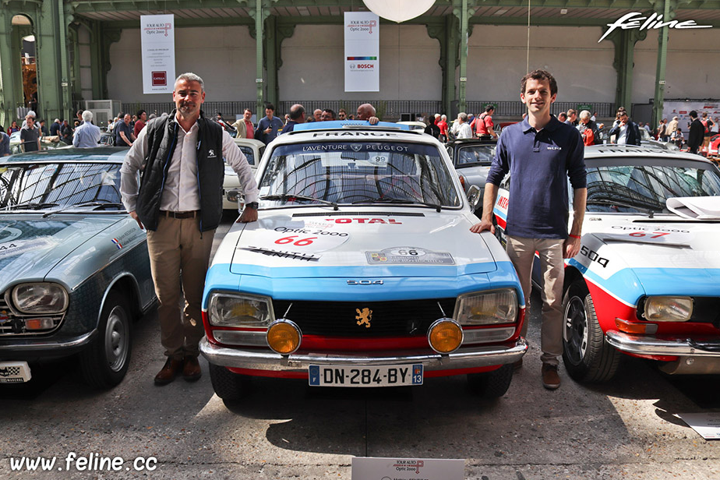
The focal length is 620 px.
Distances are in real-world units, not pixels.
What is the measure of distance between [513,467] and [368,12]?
21120mm

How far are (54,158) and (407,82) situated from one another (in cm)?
2293

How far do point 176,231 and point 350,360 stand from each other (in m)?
1.57

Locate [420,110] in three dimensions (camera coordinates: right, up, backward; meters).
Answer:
(2.62, 5.62, -26.75)

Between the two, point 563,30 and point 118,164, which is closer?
point 118,164

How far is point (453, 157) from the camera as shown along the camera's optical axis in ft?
35.7

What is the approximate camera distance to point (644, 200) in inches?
193

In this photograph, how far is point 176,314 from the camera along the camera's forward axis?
4.12 m

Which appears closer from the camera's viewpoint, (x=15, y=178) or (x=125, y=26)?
(x=15, y=178)

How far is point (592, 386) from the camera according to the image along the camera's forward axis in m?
4.09

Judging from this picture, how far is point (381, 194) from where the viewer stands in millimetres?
4390

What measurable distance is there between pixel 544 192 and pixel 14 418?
3.52 metres

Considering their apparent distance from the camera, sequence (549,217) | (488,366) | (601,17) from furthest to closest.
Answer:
1. (601,17)
2. (549,217)
3. (488,366)

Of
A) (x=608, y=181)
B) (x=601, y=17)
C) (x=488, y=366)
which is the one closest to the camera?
(x=488, y=366)

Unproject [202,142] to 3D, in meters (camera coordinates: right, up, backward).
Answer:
(-1.00, 0.62, -3.92)

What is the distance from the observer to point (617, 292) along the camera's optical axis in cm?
361

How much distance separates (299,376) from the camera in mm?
3170

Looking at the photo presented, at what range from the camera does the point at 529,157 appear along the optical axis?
3.96 metres

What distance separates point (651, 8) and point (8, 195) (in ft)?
80.5

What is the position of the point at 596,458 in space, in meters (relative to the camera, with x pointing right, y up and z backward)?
(1.23, -1.14, -3.21)

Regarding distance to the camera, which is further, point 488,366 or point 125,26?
point 125,26

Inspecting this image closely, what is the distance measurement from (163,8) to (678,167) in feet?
74.9

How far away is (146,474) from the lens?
10.1ft
